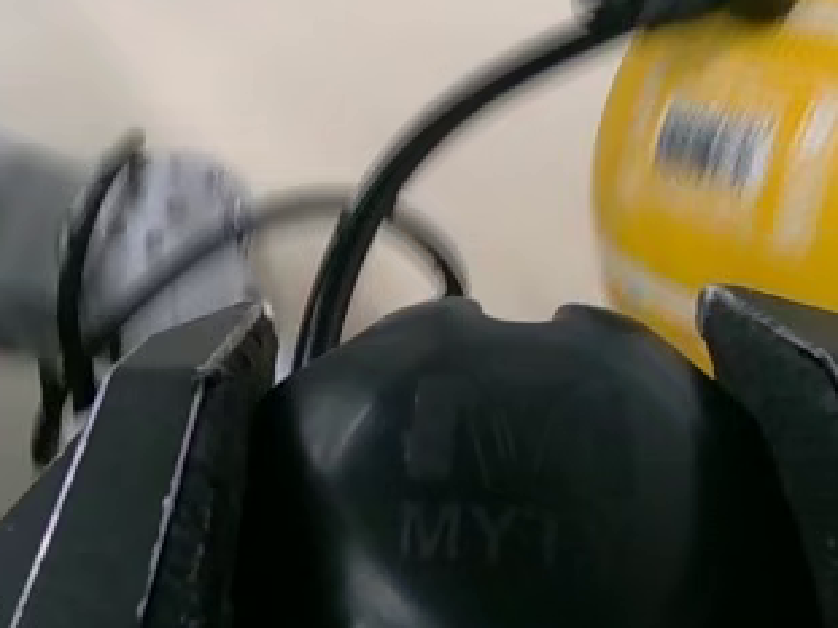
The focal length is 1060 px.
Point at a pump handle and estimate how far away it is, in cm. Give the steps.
Location: (518, 543)
Endpoints: (254, 566), (813, 601)
Span in the image = √((813 − 254)² + (601 − 566)²) = 560 px
Real span ≈ 4.1 cm
Depth = focal length × real span / span in the image = 1060 × 4.1 / 560 = 7.8 cm
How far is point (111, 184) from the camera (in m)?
0.296
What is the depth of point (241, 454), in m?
0.083
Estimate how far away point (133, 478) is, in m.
0.068
